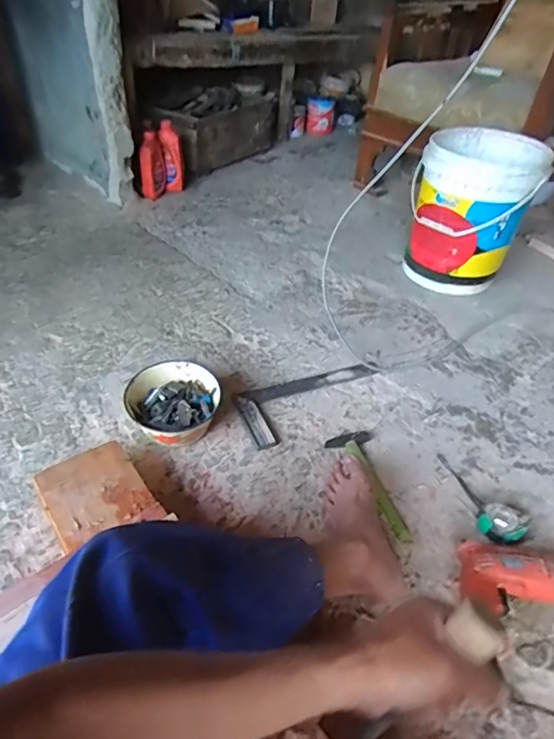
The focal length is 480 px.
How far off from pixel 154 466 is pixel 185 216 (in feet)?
3.70

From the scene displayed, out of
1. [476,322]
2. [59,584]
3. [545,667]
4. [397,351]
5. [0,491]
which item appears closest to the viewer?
[59,584]

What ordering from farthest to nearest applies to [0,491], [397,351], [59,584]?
[397,351], [0,491], [59,584]

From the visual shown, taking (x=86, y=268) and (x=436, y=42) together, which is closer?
(x=86, y=268)

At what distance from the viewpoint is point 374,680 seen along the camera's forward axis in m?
0.35

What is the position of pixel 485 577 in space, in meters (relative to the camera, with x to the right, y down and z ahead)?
(0.305, 0.306, 0.722)

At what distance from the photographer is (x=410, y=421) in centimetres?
102.9

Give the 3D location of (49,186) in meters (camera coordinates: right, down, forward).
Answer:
(-0.884, -0.709, 1.847)

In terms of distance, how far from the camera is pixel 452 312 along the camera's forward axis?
1373mm

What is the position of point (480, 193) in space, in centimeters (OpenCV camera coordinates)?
(51.0, -44.2, 126.9)

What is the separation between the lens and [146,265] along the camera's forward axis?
1.43 metres

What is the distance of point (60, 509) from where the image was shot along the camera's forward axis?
744mm

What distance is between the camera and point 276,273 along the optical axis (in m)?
1.49

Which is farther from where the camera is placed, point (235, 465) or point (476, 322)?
point (476, 322)

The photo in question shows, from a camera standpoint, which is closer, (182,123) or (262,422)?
(262,422)

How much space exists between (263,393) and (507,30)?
1.75 meters

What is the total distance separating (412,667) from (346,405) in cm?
71.6

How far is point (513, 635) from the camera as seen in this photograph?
717mm

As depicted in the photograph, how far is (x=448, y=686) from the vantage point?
1.166ft

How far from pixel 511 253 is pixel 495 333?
0.49m

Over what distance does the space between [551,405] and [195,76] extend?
1.86 meters

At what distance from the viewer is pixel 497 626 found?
369 mm

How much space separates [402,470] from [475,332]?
1.818 ft
